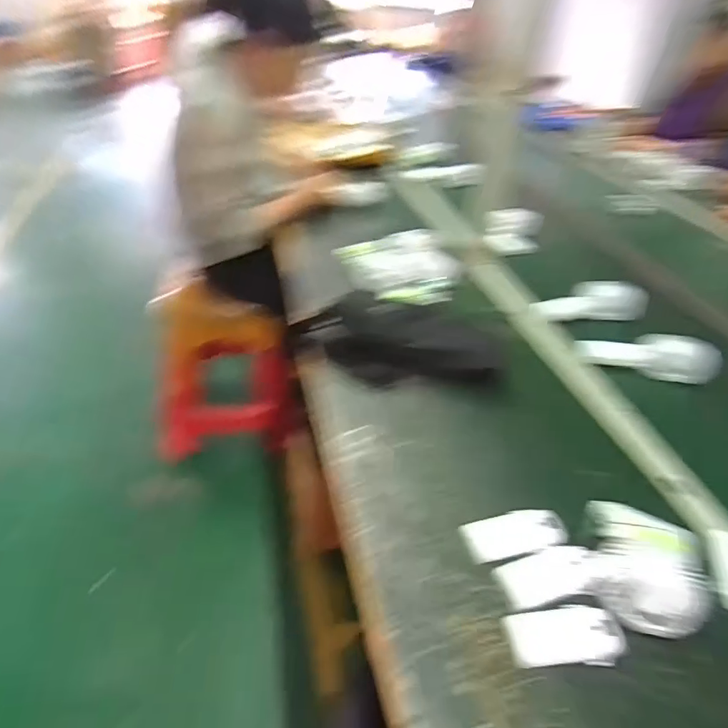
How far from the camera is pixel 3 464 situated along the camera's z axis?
1842 millimetres

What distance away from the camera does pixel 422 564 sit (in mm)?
505

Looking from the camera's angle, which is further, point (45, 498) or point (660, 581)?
point (45, 498)

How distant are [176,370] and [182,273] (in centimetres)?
30.8

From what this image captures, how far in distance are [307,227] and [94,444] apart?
1.487 m

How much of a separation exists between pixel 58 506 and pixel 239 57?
1721 millimetres

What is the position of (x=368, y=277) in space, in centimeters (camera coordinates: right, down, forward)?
(0.9, -17.1, 95.7)

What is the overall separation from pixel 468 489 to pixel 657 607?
0.233 m

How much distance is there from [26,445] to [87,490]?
0.291 m

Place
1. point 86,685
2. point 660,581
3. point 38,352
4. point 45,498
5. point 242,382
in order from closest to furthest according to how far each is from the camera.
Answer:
point 660,581, point 86,685, point 242,382, point 45,498, point 38,352

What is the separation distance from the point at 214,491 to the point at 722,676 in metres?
1.273

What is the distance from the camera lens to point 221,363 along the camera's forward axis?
4.631 ft

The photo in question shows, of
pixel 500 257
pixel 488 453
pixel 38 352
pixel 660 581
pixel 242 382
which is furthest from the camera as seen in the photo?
pixel 38 352

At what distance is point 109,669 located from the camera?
947mm

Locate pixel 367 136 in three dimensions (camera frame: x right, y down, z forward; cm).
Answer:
(1.6, -94.8, 202.6)

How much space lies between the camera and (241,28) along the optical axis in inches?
42.36

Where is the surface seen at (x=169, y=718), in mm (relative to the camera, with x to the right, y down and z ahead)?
(-374, 683, 937)

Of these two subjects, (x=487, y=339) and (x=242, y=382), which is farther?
(x=242, y=382)

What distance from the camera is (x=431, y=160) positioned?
6.193 feet

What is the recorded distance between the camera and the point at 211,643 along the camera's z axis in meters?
1.007

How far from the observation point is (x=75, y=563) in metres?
1.809

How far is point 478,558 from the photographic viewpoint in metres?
0.520

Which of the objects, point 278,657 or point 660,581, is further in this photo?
point 278,657
